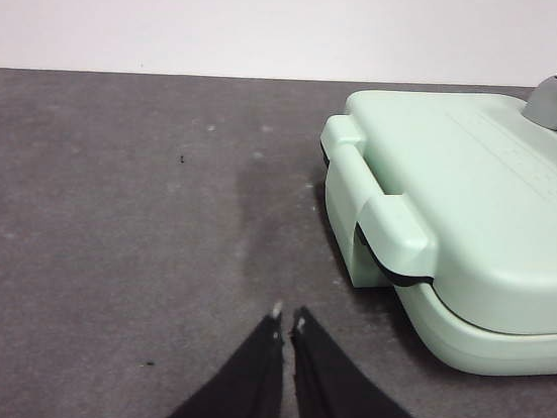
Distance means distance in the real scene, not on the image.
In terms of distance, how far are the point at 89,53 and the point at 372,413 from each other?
69.8 cm

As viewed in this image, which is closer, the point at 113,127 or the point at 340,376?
the point at 340,376

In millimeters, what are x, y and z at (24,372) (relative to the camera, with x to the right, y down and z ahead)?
(-133, 86, 243)

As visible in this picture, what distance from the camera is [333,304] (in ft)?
0.979

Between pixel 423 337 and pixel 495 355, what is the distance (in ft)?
0.122

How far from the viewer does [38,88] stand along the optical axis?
1.986 feet

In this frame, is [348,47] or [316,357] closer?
[316,357]

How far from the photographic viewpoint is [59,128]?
50.0 cm

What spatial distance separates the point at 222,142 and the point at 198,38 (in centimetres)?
24.6

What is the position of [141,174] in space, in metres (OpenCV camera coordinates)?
(-0.127, -0.032, 0.428)

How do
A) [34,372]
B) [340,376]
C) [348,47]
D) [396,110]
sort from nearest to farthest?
[340,376] → [34,372] → [396,110] → [348,47]

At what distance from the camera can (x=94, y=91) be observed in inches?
23.90

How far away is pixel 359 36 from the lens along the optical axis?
691 millimetres

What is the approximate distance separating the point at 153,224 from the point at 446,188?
0.721 feet

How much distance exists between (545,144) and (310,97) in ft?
1.200

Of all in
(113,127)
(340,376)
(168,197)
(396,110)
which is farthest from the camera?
(113,127)

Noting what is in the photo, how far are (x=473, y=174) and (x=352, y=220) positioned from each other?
0.078 metres

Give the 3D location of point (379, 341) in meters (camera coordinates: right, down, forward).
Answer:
(0.061, 0.080, 0.274)

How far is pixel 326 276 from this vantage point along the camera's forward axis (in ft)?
1.055

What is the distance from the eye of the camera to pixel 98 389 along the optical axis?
0.238 metres

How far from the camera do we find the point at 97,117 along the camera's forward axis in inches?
21.02

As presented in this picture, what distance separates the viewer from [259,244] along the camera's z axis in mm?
348

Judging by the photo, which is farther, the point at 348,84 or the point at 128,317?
the point at 348,84
